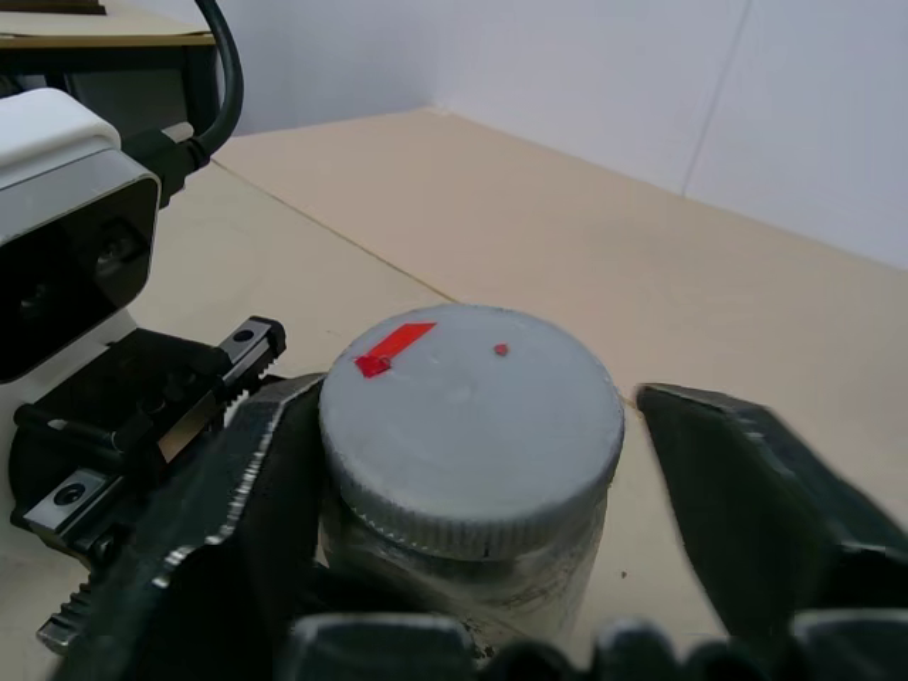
Input: What width must the gripper clear to close on the grey ribbed lid?
1) 1.0 inches
2) 1.7 inches
Output: 2
